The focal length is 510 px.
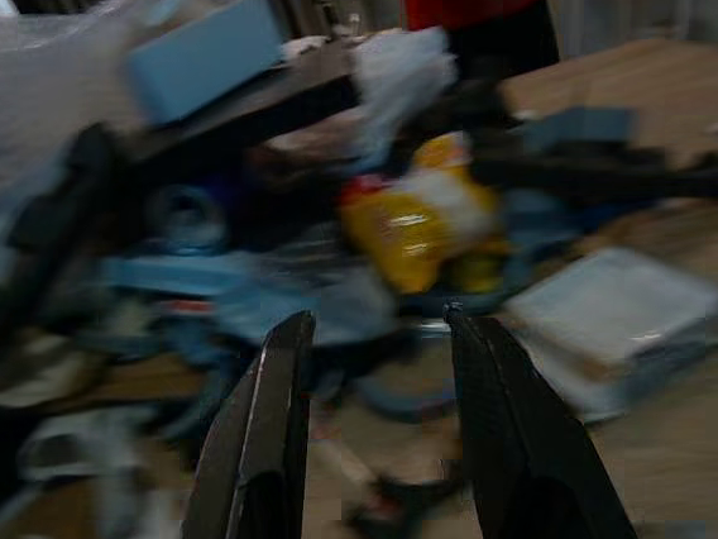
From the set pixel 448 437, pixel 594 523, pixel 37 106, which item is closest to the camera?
pixel 594 523

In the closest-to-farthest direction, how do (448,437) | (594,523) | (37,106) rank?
1. (594,523)
2. (448,437)
3. (37,106)

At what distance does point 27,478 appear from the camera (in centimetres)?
27.3

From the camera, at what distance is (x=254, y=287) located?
0.29m

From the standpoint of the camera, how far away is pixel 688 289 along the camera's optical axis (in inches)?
10.01

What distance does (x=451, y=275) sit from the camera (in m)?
0.31

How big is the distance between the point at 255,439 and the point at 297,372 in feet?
0.05

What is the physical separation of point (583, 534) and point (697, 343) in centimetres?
22.1

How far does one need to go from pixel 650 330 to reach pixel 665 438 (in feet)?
0.15

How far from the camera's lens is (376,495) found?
0.22 m

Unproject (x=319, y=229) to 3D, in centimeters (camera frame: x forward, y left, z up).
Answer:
(29.3, 2.3, 2.3)

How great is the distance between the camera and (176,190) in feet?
1.04

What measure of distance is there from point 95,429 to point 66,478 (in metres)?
0.03

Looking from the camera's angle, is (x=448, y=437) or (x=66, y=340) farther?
(x=66, y=340)

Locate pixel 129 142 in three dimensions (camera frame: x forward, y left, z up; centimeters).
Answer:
(34.1, 15.5, 8.6)

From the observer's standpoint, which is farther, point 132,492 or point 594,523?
point 132,492

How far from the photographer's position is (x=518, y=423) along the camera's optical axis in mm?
75

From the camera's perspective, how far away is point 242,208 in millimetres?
338

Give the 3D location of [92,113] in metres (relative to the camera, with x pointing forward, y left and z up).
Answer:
(0.352, 0.186, 0.109)

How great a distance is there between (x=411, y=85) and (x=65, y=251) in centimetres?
28.8

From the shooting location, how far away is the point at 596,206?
354mm

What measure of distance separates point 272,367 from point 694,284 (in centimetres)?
24.6

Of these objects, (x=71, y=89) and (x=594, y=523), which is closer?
(x=594, y=523)
